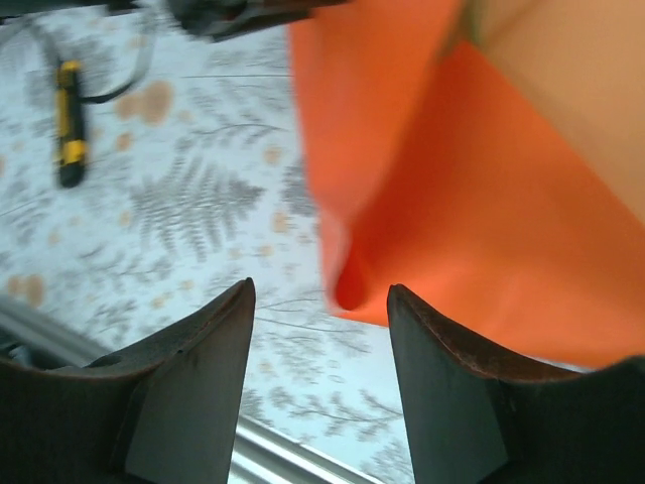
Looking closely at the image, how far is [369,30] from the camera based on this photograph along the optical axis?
0.28 metres

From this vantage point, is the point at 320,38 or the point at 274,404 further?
the point at 274,404

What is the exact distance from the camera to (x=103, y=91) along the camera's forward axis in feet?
1.40

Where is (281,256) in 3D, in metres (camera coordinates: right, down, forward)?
(-0.035, 0.013, 0.326)

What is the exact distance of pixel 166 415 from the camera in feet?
0.23

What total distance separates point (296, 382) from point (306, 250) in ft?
0.34

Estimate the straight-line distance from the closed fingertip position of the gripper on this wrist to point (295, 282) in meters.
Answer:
0.17

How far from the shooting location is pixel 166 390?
0.07m

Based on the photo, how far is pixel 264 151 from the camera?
1.111 feet

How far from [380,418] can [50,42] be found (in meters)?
0.55

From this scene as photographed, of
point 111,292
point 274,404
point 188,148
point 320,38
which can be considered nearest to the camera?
point 320,38

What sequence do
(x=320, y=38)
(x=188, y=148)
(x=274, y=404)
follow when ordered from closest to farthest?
1. (x=320, y=38)
2. (x=274, y=404)
3. (x=188, y=148)

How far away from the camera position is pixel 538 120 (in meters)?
0.25

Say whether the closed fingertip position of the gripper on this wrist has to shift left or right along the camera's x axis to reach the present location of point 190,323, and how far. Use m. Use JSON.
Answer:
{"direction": "left", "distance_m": 0.033}

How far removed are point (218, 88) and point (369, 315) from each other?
246 millimetres

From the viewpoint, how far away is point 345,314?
0.30 meters

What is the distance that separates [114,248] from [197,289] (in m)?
0.12

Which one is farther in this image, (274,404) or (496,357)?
(274,404)

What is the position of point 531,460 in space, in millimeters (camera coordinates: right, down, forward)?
(28, 30, 53)

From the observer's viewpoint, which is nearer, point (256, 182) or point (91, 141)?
point (256, 182)

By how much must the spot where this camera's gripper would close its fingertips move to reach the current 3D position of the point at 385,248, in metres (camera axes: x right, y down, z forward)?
(0.046, -0.013, 0.138)

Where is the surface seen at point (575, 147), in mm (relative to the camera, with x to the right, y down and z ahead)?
(157, -58, 245)

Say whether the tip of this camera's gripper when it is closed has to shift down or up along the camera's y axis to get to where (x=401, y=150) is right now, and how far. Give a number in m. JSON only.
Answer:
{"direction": "up", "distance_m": 0.082}

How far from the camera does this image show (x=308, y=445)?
0.31m

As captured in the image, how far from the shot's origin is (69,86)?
1.426 ft

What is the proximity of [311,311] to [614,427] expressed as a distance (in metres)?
0.28

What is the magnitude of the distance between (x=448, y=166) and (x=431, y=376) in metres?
0.21
